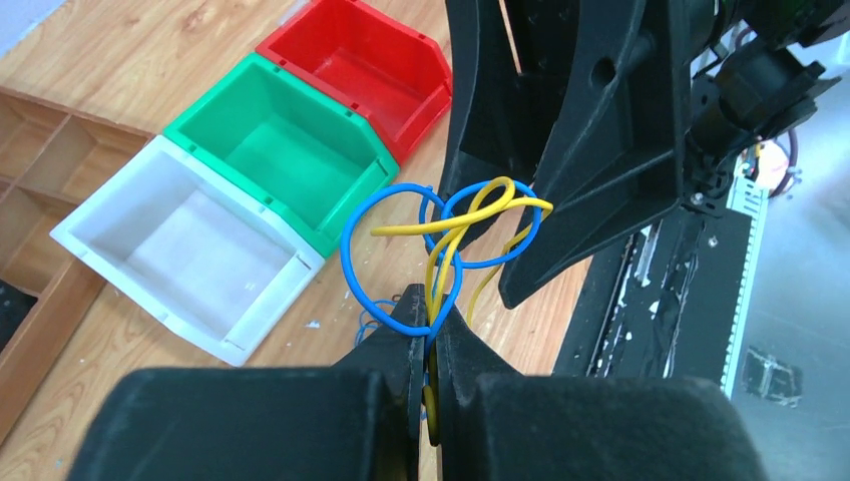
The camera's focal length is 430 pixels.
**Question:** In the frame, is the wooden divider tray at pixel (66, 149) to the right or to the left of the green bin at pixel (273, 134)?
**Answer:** left

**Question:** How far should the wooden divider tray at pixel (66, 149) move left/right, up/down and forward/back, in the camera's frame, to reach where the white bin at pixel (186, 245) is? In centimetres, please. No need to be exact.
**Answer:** 12 right, 9 down, 0 forward

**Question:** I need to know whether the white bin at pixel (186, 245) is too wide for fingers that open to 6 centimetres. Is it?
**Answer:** yes

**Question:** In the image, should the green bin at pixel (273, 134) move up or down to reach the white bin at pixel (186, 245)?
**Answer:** down

